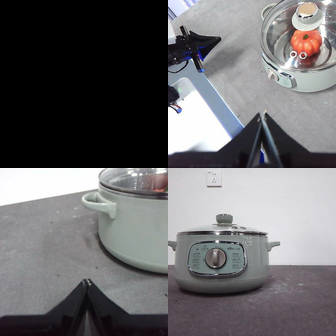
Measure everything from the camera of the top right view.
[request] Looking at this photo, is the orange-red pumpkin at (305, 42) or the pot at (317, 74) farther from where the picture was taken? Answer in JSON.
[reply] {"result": "orange-red pumpkin"}
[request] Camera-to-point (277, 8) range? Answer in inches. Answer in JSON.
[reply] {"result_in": 19}
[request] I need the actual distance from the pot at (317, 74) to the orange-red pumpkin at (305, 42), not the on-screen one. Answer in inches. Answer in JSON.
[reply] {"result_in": 4}
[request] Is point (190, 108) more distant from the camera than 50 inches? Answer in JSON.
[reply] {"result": false}
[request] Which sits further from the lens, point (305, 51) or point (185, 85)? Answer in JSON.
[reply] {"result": "point (185, 85)"}
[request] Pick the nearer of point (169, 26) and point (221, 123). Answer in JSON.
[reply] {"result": "point (169, 26)"}
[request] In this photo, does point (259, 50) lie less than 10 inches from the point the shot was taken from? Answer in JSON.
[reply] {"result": false}
